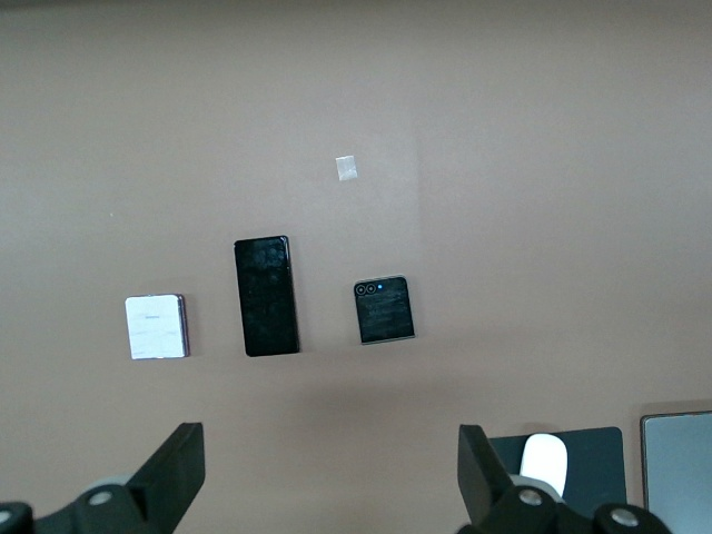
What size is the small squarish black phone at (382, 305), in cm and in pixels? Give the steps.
Actual size: about 8.1 cm
Endpoints: (379, 279), (388, 339)
Apparent size = sqrt((388 - 379)^2 + (339 - 279)^2) = 61 px
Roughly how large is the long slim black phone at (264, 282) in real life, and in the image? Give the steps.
Actual size: about 15.3 cm
Endpoints: (260, 239), (273, 354)
Apparent size = sqrt((273 - 260)^2 + (354 - 239)^2) = 116 px
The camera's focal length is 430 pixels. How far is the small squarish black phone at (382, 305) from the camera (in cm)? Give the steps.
Depth = focal length * actual size / apparent size = 430 * 8.1 / 61 = 57.1 cm
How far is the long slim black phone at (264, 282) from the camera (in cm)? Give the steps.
Depth = focal length * actual size / apparent size = 430 * 15.3 / 116 = 56.7 cm
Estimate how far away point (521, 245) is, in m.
0.56
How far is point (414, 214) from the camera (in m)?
0.56
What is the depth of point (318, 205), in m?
0.57
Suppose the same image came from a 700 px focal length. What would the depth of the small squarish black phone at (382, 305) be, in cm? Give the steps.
Depth = focal length * actual size / apparent size = 700 * 8.1 / 61 = 93.0 cm
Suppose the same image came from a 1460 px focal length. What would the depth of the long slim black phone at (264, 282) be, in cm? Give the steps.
Depth = focal length * actual size / apparent size = 1460 * 15.3 / 116 = 192.6 cm
